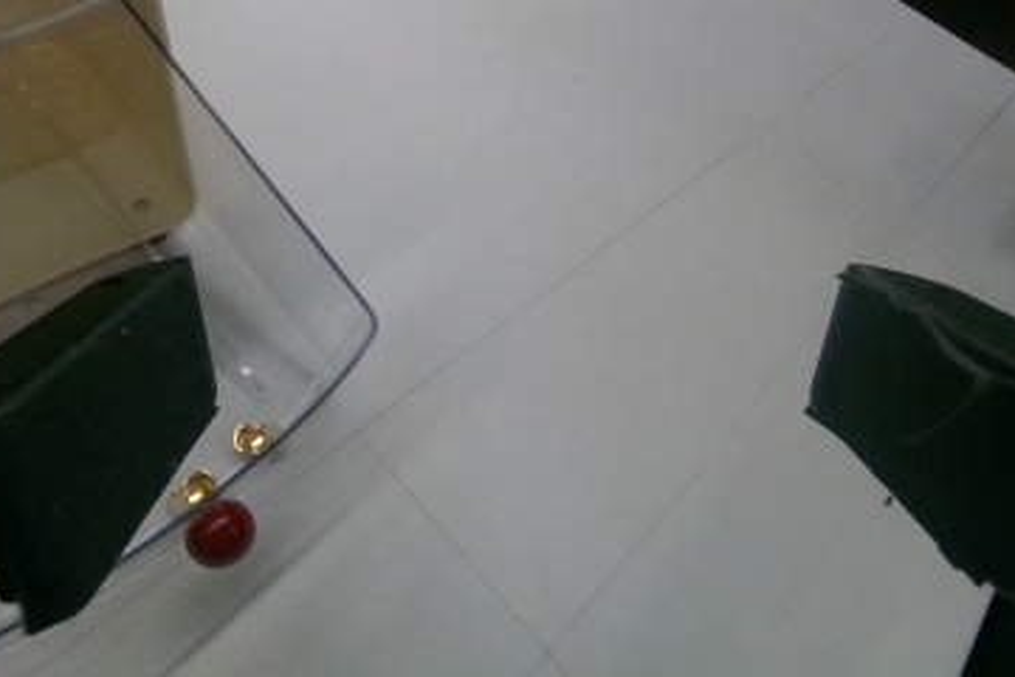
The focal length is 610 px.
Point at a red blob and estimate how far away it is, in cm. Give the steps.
Location: (218, 537)
Edge pixels: (201, 514), (241, 554)
Size in pixels = √((241 - 201)² + (554 - 514)²) = 57 px
True size ≈ 1.4 cm
Distance from the camera = focal length × true size / size in pixels = 610 × 1.4 / 57 = 15.0 cm
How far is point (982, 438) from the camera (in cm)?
6.2
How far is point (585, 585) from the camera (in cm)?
19.7
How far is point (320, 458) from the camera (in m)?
0.199
